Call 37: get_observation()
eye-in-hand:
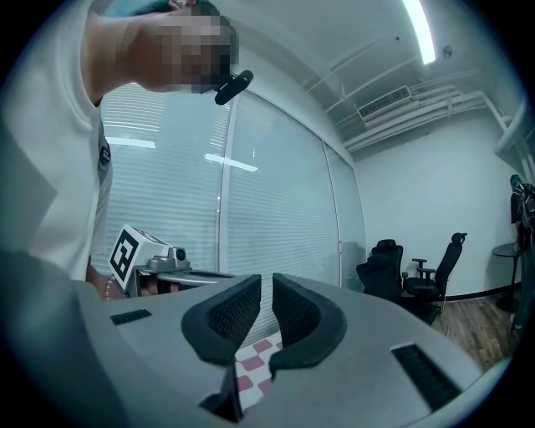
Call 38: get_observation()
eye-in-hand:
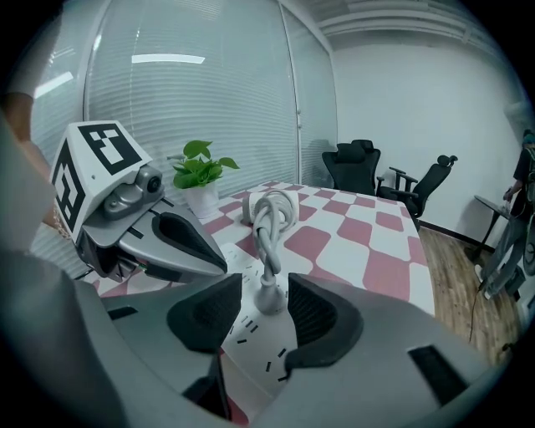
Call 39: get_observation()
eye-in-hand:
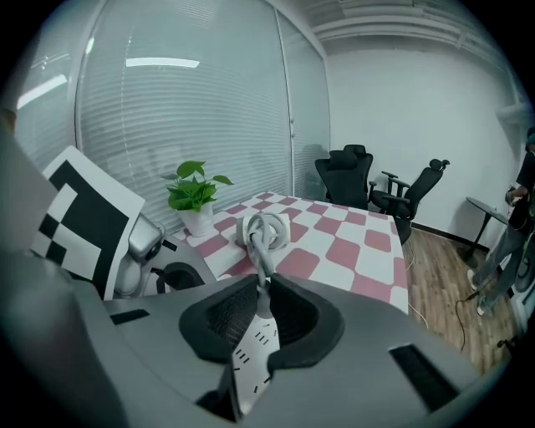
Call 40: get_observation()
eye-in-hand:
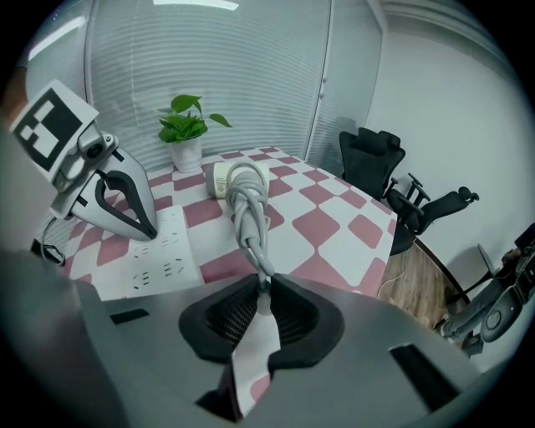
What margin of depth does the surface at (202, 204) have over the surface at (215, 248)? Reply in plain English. The surface at (202, 204) is farther by 0.07 metres.
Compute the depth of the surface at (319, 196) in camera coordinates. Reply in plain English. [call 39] The depth is 1.63 metres.
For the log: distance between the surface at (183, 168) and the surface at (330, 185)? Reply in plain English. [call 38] Looks like 1.76 metres.
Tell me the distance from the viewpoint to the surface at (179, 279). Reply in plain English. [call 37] The depth is 0.11 metres.
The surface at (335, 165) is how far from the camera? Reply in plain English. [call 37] 1.49 metres.
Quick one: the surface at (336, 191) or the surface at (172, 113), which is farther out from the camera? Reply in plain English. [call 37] The surface at (336, 191), I'd say.
